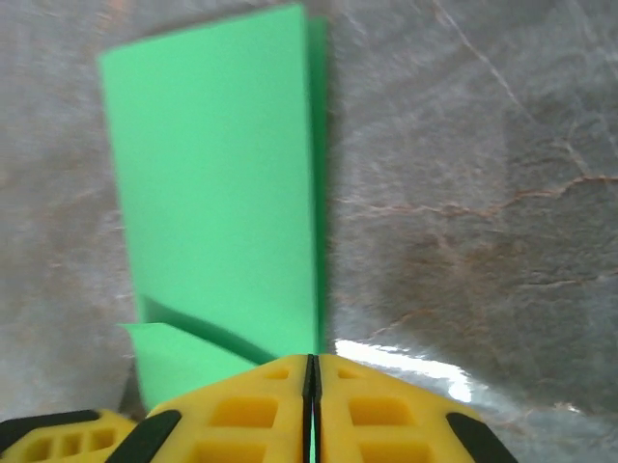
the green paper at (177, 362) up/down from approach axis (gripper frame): down 4.5 centimeters
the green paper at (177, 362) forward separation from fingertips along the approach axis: 4.7 centimeters
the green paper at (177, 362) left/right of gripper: left
